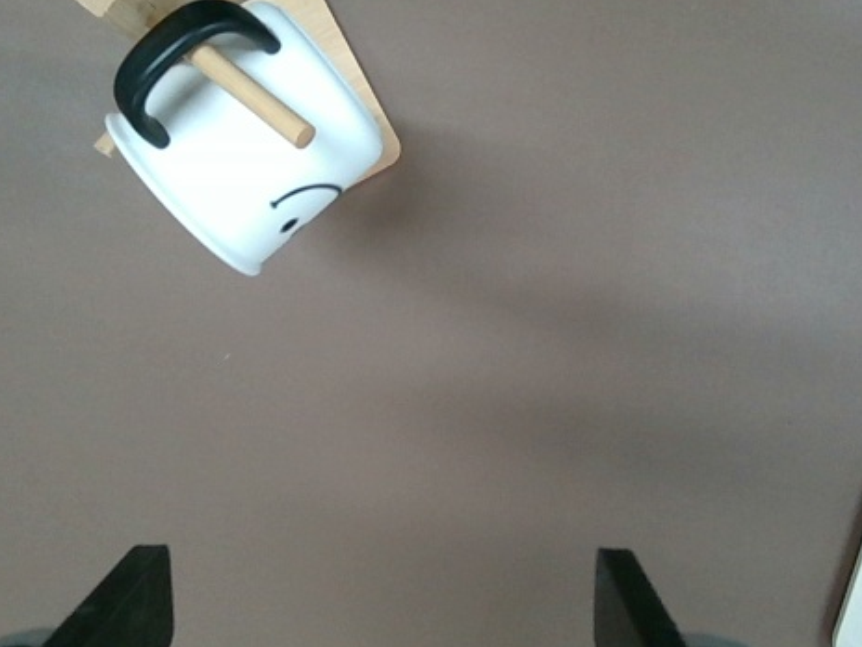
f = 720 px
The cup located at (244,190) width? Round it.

10 centimetres

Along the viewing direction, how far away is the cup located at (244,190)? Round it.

29 centimetres

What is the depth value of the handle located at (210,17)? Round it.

26 centimetres

